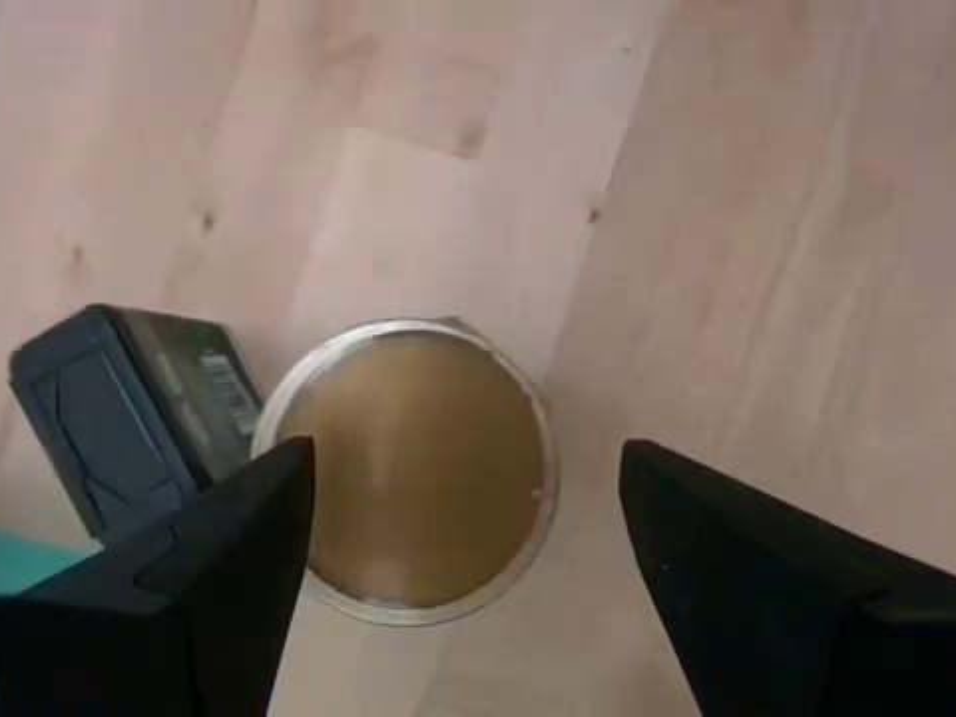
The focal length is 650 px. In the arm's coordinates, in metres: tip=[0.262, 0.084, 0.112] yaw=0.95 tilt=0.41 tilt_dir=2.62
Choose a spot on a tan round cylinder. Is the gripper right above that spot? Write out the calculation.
Tan round cylinder: pixel (415, 415)
Where the gripper would land: (466, 470)
Error right in the image: about -0.010 m
Error up in the image: about 0.010 m
Image right, in the arm's axes = (cos(yaw), sin(yaw)) = (cos(0.95), sin(0.95)) = (0.582, 0.813)
Image up, in the arm's axes = (-sin(yaw), cos(yaw)) = (-0.813, 0.582)
Move = error right * image right + error up * image up = -0.010 * (0.582, 0.813) + 0.010 * (-0.813, 0.582) = (-0.014, -0.002) m
Target = tip + move = (0.262, 0.084) + (-0.014, -0.002) = (0.248, 0.082) m
Distance to move = sqrt((-0.014)^2 + (-0.002)^2) = 0.014 m
Lined up (within 0.02 m)? 0.014 < 0.02, so yes
